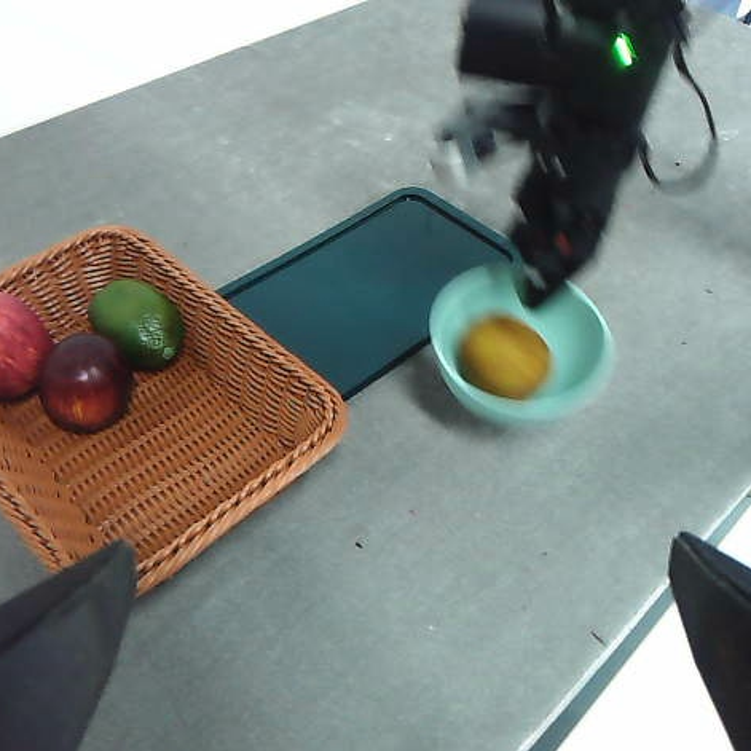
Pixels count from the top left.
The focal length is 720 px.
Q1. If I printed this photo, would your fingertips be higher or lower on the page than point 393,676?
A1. higher

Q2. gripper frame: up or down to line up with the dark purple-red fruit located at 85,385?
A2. down

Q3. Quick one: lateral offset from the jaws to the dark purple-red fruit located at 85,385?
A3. left by 21.5 centimeters

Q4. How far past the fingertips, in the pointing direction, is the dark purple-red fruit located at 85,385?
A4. about 34.8 centimeters

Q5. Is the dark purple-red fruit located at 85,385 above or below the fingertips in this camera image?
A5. above

